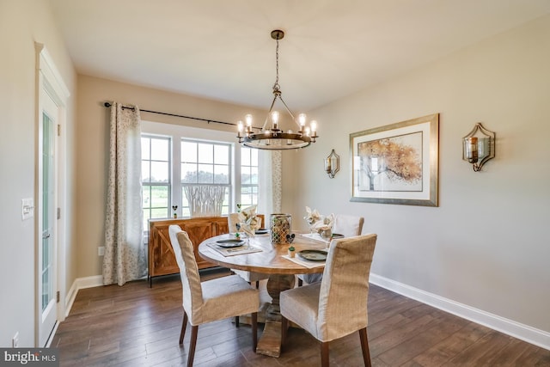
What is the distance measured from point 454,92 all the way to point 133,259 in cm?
438

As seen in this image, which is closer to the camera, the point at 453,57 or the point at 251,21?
the point at 251,21

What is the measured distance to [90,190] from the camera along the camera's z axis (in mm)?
3342

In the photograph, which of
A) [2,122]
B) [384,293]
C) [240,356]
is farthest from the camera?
[384,293]

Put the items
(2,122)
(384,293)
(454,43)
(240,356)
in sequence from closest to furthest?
(2,122) → (240,356) → (454,43) → (384,293)

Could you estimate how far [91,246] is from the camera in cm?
334

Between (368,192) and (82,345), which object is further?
(368,192)

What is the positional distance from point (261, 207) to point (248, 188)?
0.42m

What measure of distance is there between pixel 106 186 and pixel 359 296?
3.38 metres

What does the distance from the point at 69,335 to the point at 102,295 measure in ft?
2.94

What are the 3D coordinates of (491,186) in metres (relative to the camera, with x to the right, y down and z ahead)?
(2.06, 0.02, 2.44)

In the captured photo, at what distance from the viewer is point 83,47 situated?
265 centimetres

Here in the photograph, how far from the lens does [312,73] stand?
3201 millimetres

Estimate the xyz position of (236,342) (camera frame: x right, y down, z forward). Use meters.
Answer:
(-0.32, 1.34, 2.15)

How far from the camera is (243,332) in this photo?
2314 millimetres

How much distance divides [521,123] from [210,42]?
117 inches

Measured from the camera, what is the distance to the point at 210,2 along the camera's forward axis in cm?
199

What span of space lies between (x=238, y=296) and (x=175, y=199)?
2464mm

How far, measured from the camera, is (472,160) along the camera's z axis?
2494mm

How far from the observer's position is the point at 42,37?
1854mm

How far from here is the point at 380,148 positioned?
3438mm

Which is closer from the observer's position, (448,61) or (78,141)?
(448,61)

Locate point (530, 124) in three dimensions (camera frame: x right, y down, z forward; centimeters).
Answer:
(222, -51, 222)
